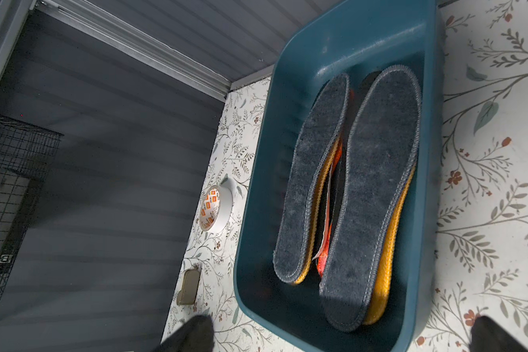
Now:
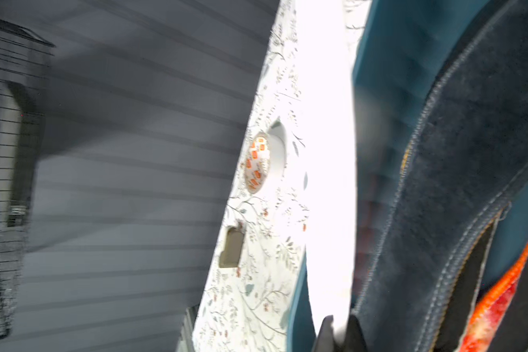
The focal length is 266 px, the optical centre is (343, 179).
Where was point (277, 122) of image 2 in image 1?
[225, 178]
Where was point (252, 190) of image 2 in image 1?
[207, 228]
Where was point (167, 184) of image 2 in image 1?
[128, 249]
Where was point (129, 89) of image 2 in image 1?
[103, 171]
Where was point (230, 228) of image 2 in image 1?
[187, 270]
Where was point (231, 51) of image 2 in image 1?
[187, 139]
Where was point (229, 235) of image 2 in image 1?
[187, 275]
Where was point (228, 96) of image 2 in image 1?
[185, 171]
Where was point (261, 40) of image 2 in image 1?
[211, 130]
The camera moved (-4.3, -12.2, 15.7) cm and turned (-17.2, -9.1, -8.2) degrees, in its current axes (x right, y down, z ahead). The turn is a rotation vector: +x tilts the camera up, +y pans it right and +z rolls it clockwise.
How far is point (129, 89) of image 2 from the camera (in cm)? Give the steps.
Same point in image 1: (103, 171)
Lens distortion: small, but non-square pixels can throw off triangulation
Estimated depth ≈ 45.6 cm
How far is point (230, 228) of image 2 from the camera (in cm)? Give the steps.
Same point in image 1: (187, 270)
Lens distortion: small, but non-square pixels can throw off triangulation
Estimated depth ≈ 46.6 cm
